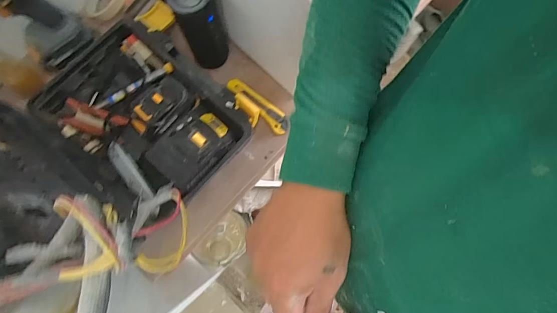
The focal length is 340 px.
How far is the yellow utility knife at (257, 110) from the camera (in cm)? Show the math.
Edge pixels: (226, 86), (286, 130)
Physical size parallel to the image plane ≈ 14.3 cm
Apparent size = √((286 − 226)² + (130 − 86)²) = 74 px
Distance from the camera = focal length × physical size / apparent size = 340 × 14.3 / 74 = 65.7 cm
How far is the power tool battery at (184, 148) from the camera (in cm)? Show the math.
Edge pixels: (218, 118), (165, 177)
Physical size parallel to the image plane ≈ 13.7 cm
Apparent size = √((218 − 165)² + (177 − 118)²) = 79 px
Distance from the camera = focal length × physical size / apparent size = 340 × 13.7 / 79 = 59.0 cm
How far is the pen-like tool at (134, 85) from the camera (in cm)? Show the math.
Edge pixels: (96, 108), (172, 65)
Physical size parallel to the image plane ≈ 15.8 cm
Apparent size = √((172 − 96)² + (108 − 65)²) = 87 px
Distance from the camera = focal length × physical size / apparent size = 340 × 15.8 / 87 = 61.7 cm
